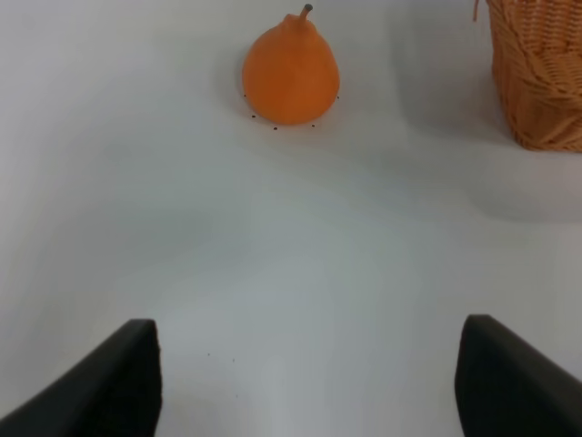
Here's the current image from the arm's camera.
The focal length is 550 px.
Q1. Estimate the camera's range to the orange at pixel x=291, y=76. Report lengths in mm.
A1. Close to 445 mm.

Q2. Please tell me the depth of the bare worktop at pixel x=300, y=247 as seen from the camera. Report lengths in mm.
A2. 424 mm from the camera.

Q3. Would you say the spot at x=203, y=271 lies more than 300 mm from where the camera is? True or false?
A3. true

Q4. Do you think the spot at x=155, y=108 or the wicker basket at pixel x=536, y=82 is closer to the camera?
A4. The wicker basket at pixel x=536, y=82.

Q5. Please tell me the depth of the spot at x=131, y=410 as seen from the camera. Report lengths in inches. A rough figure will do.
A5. Around 4 in.

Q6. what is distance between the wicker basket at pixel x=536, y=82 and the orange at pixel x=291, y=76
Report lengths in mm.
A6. They're about 182 mm apart.

